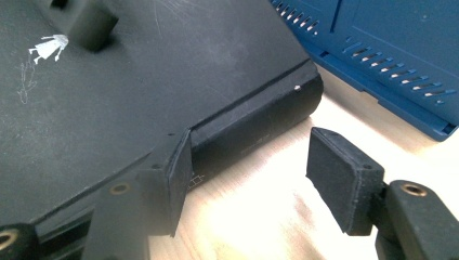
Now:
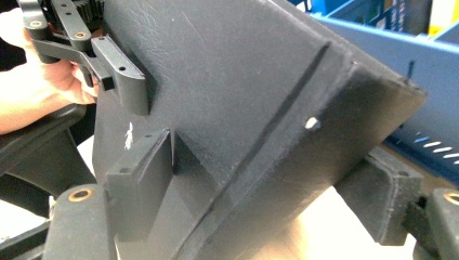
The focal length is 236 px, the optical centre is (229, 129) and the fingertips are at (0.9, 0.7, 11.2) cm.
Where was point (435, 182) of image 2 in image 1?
[360, 98]
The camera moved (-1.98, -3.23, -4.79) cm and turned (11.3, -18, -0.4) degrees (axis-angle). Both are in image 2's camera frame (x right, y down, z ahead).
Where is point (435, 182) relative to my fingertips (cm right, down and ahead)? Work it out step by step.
Match in image 1: (360, 98)
Lens distortion: small
With the camera's turn undone = (360, 98) rotated by (-11.3, 18, 0.4) degrees = (481, 145)
Shift in x = 481 − 435 = 46 px
Pixels from centre = 481 − 229 = 252 px
Depth = (focal length × move right − pixels from centre × move ahead) ÷ shift = (236 × (-1.98) − 252 × (-4.79)) ÷ 46 = (-467.28 − (-1207.08)) ÷ 46 = 739.8 ÷ 46 = 16.1 cm
Right of the camera ≈ 14.2 cm
Down from the camera ≈ 3.7 cm
From the fingertips = (right, down, depth) − fingertips = (14.2, 3.7, 16.1) − (0.9, 0.7, 11.2) = (13.3, 3.0, 4.9) cm
Between the fingers? no
